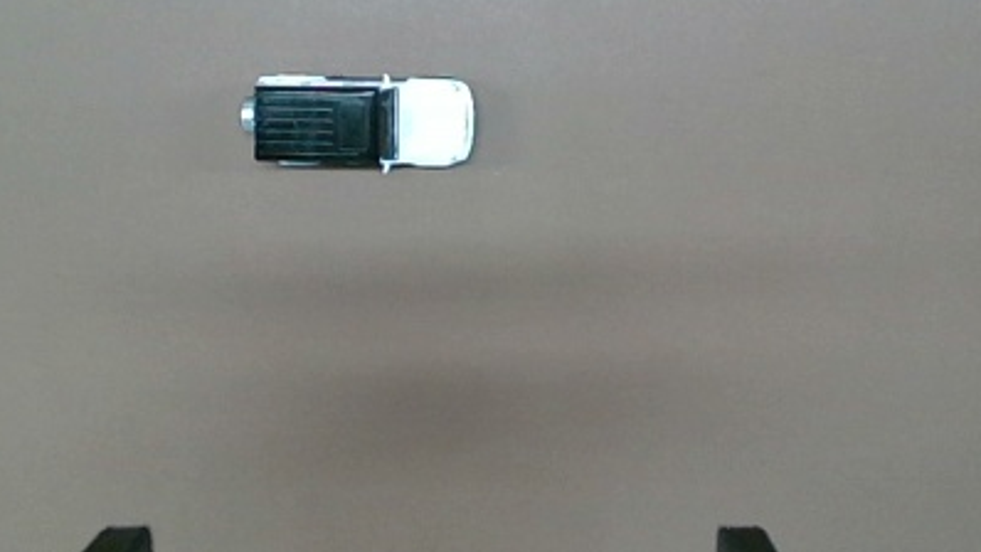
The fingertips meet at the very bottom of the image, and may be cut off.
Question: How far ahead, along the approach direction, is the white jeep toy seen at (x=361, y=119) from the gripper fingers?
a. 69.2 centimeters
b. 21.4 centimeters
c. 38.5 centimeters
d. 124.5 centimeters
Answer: c

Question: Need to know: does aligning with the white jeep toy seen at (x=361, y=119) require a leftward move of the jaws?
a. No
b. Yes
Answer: b

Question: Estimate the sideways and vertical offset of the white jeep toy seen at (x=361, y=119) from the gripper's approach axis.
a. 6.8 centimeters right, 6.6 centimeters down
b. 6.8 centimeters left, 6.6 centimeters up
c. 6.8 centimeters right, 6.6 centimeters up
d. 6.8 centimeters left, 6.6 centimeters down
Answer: b

